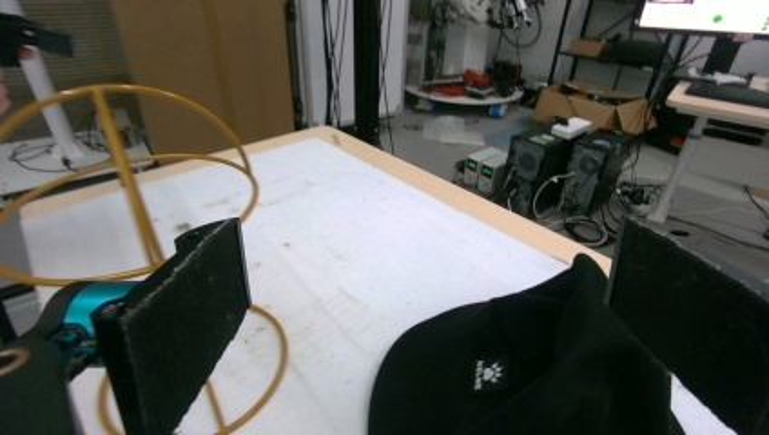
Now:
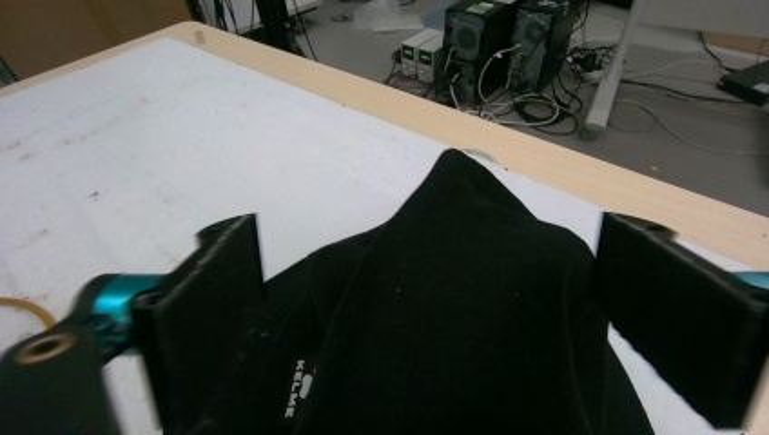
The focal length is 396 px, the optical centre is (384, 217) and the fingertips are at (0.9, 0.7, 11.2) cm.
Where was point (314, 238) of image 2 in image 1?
[448, 299]
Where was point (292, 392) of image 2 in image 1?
[477, 377]
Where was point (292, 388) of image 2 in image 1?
[476, 375]
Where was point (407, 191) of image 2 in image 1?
[511, 278]
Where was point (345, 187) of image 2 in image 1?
[466, 268]
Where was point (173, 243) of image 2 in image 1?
[348, 286]
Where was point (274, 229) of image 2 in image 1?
[419, 289]
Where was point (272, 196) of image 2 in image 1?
[415, 266]
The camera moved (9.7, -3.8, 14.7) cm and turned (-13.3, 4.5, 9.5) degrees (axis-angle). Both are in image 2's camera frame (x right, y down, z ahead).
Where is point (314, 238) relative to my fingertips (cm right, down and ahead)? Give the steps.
In image 1: (448, 299)
Lens distortion: small
Without the rotation = (448, 299) rotated by (13.3, -4.5, -9.5) degrees = (420, 197)
Parallax in x = 420 - 314 = 106 px
Pixels from centre = 420 - 384 = 36 px
Depth = (focal length * move right - pixels from centre * move ahead) / parallax = (396 * 9.7 - 36 * 14.7) / 106 = (3841.2 - 529.2) / 106 = 3312 / 106 = 31.2 cm
Right of the camera = (x - centre x) * depth / focal length = (314 - 384) * 31.2 / 396 = -5.5 cm
Down from the camera = (y - centre y) * depth / focal length = (238 - 217) * 31.2 / 396 = 1.7 cm
From the fingertips = (right, down, depth) - fingertips = (-5.5, 1.7, 31.2) - (0.9, 0.7, 11.2) = (-6.4, 1.0, 20.0) cm
Between the fingers? no
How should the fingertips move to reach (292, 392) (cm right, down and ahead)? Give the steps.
In image 1: (477, 377)
Lens distortion: small
Without the rotation = (477, 377) rotated by (13.3, -4.5, -9.5) degrees = (456, 263)
Parallax in x = 456 - 292 = 164 px
Pixels from centre = 456 - 384 = 72 px
Depth = (focal length * move right - pixels from centre * move ahead) / parallax = (396 * 9.7 - 72 * 14.7) / 164 = (3841.2 - 1058.4) / 164 = 2782.8 / 164 = 17.0 cm
Right of the camera = (x - centre x) * depth / focal length = (292 - 384) * 17.0 / 396 = -3.9 cm
Down from the camera = (y - centre y) * depth / focal length = (392 - 217) * 17.0 / 396 = 7.5 cm
From the fingertips = (right, down, depth) - fingertips = (-3.9, 7.5, 17.0) - (0.9, 0.7, 11.2) = (-4.8, 6.8, 5.8) cm
Between the fingers? no
